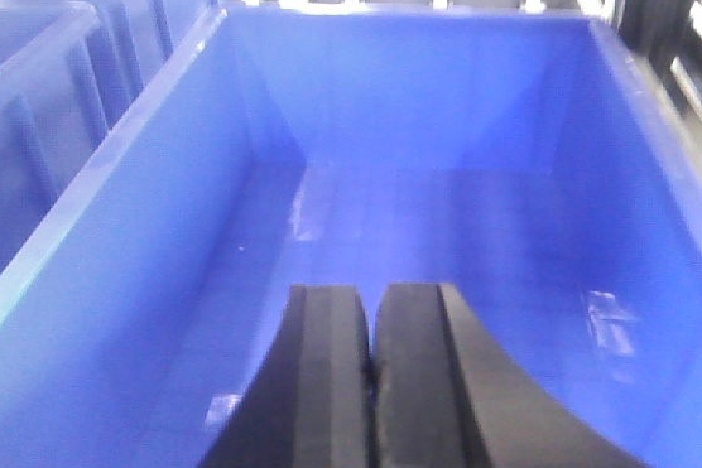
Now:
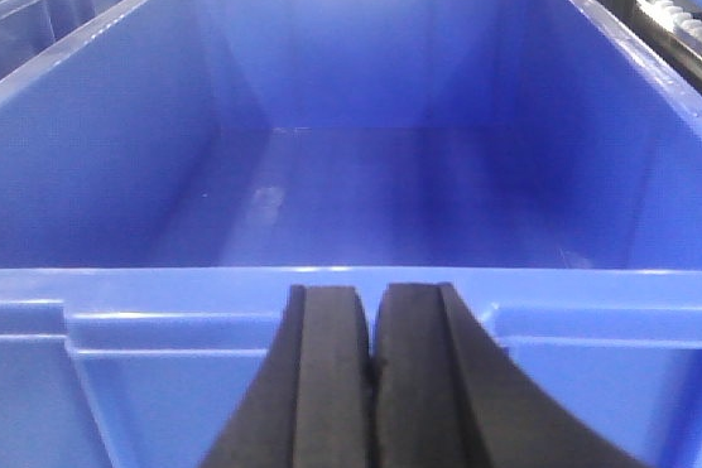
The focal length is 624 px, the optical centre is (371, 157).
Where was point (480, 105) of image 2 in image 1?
[519, 152]
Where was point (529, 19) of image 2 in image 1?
[578, 77]
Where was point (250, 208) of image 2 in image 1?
[285, 269]
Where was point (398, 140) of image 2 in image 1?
[433, 187]
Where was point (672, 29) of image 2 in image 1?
out of view
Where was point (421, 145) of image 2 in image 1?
[456, 195]
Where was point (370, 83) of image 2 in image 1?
[408, 126]
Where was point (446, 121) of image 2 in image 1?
[483, 166]
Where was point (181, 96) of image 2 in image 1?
[219, 147]
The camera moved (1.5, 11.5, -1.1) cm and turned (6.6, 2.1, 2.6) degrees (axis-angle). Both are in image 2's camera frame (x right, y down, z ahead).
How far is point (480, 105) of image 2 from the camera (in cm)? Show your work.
Same point in image 1: (519, 152)
Lens distortion: small
Without the rotation = (519, 152) rotated by (-6.6, -2.1, -2.6) degrees = (497, 218)
Shift in y = 218 - 105 = 113 px
Pixels from centre = 218 - 157 = 61 px
Depth = (focal length * move down - pixels from centre * move ahead) / shift = (624 * 11.5 - 61 * (-1.1)) / 113 = (7176 - (-67.1)) / 113 = 7243.1 / 113 = 64.1 cm
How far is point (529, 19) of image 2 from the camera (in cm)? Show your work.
Same point in image 1: (578, 77)
Lens distortion: small
Without the rotation = (578, 77) rotated by (-6.6, -2.1, -2.6) degrees = (549, 141)
Shift in y = 141 - 19 = 122 px
Pixels from centre = 141 - 157 = -16 px
Depth = (focal length * move down - pixels from centre * move ahead) / shift = (624 * 11.5 - (-16) * (-1.1)) / 122 = (7176 - 17.6) / 122 = 7158.4 / 122 = 58.7 cm
